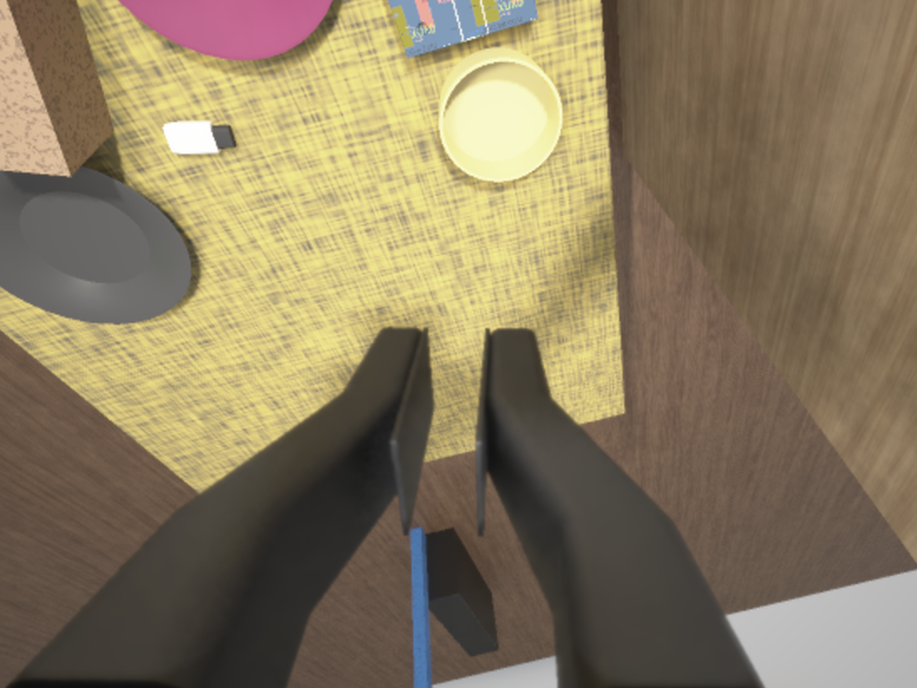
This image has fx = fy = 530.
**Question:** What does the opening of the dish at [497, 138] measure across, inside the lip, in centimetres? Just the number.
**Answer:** 8.5

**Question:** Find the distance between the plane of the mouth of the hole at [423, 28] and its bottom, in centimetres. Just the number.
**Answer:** 0.5

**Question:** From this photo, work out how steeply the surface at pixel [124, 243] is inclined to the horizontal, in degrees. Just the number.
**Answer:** 0

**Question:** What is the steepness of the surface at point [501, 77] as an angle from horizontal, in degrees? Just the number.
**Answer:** 0

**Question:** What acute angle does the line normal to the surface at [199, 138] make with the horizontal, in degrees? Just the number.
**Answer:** 89

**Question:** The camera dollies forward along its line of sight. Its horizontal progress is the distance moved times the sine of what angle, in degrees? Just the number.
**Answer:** 45

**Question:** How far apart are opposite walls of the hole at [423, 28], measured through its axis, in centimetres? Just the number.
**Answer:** 0.8

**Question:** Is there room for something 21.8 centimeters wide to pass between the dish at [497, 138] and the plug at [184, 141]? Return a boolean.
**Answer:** false

